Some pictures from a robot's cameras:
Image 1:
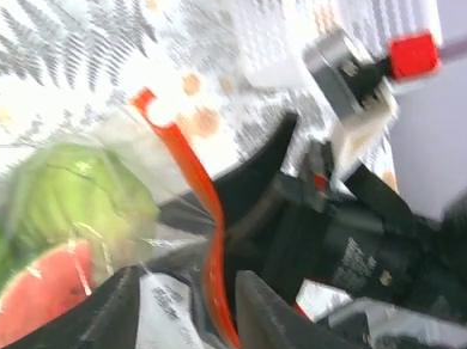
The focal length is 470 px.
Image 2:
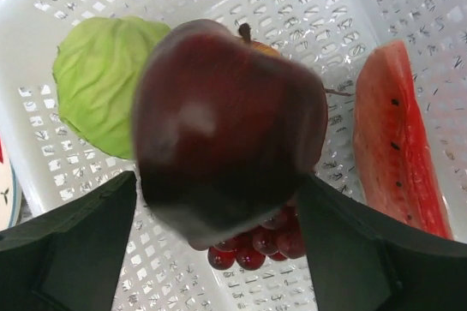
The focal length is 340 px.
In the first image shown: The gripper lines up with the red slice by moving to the left.
